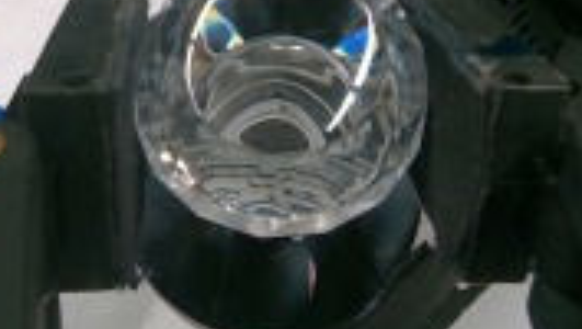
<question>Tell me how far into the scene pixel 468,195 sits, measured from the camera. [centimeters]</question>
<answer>The depth is 8.9 centimeters.</answer>
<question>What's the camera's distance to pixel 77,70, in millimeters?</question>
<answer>Maybe 82 millimeters.</answer>
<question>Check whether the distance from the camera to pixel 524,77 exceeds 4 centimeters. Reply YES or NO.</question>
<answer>YES</answer>
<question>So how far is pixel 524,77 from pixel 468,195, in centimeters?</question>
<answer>About 1.6 centimeters, straight-line.</answer>
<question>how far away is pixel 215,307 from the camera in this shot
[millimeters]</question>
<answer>That's 106 millimeters.</answer>
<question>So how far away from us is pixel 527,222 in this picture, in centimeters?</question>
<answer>Depth: 9.0 centimeters.</answer>
